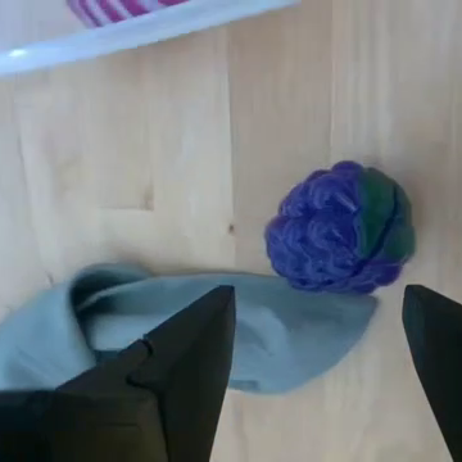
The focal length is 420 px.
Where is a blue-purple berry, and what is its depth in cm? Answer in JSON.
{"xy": [342, 244], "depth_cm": 13.7}
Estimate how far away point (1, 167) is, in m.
0.255
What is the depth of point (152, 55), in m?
0.199
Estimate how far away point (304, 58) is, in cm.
17.3
